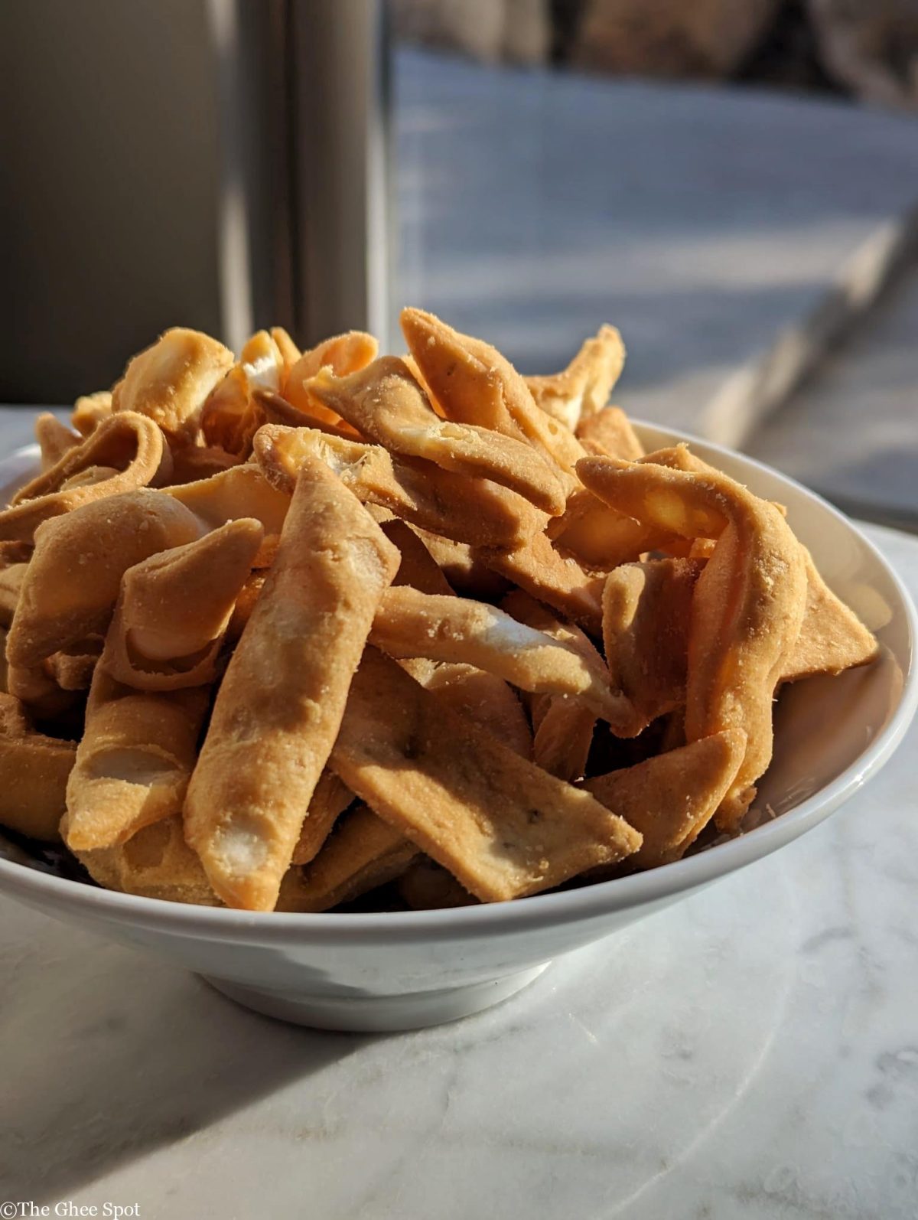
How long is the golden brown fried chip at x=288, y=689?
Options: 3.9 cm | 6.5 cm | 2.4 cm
6.5 cm
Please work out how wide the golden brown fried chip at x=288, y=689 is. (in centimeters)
1.8 cm
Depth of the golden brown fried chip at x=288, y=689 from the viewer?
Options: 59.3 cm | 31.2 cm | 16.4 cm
31.2 cm
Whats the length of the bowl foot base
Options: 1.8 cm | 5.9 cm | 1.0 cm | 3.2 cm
5.9 cm
